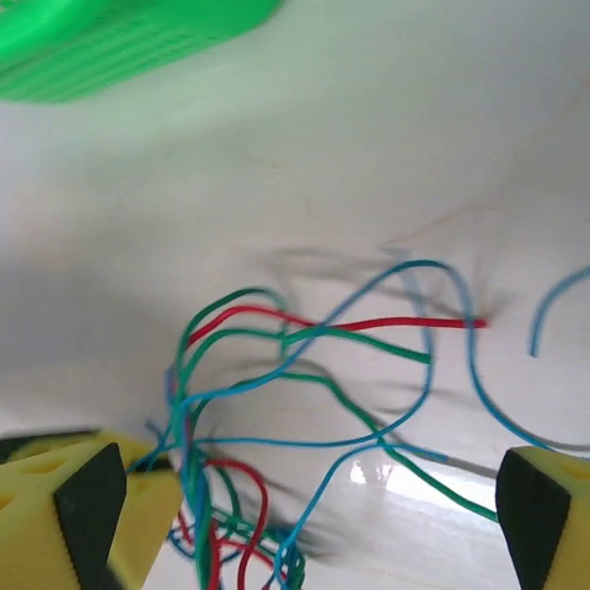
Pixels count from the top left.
For the fingers to point right at the green basket at pixel <6, 49>, the wrist-cam view says move up.
To line up with the green basket at pixel <6, 49>, the gripper must shift left.
The camera sees the green basket at pixel <6, 49> at a depth of 156 millimeters.
